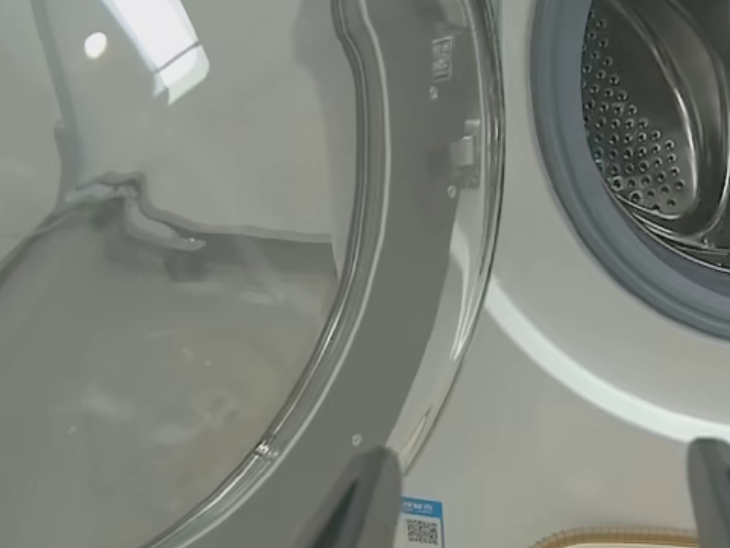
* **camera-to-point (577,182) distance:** 45.3 cm.
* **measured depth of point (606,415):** 49.1 cm.
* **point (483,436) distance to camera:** 53.2 cm.
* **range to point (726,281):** 45.7 cm.
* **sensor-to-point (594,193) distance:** 45.1 cm.
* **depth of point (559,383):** 49.4 cm.
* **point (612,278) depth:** 47.2 cm.
